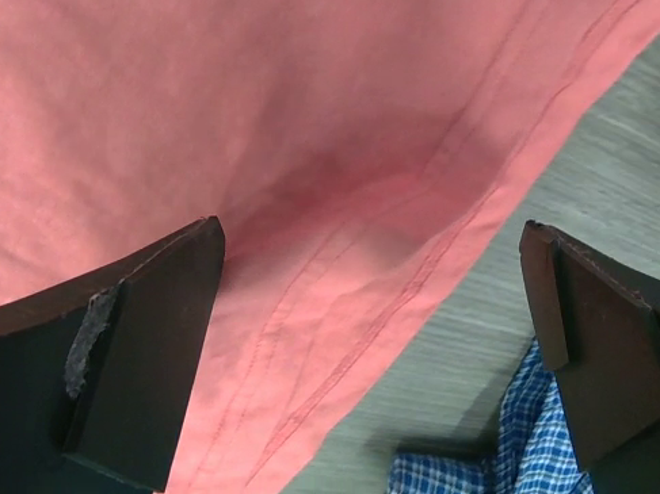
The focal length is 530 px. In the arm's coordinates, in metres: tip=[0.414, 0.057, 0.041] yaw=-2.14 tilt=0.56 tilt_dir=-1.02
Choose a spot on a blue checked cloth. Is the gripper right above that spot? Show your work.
Blue checked cloth: at (533, 464)
Going straight down, the gripper lands at: (372, 236)
Offset right in the picture ≈ 0.065 m
Offset up in the picture ≈ -0.111 m
Picture right, in the arm's axes = (cos(yaw), sin(yaw)) = (cos(-2.14), sin(-2.14)) = (-0.539, -0.842)
Picture up, in the arm's axes = (-sin(yaw), cos(yaw)) = (0.842, -0.539)
Move = offset right × picture right + offset up × picture up = 0.065 × (-0.539, -0.842) + (-0.111) × (0.842, -0.539) = (-0.128, 0.005) m
Goal = tip + move = (0.414, 0.057) + (-0.128, 0.005) = (0.286, 0.062) m
Distance to move = √((-0.128)² + 0.005²) = 0.128 m
Lined up (within 0.02 m)? 0.128 ≥ 0.02, so no
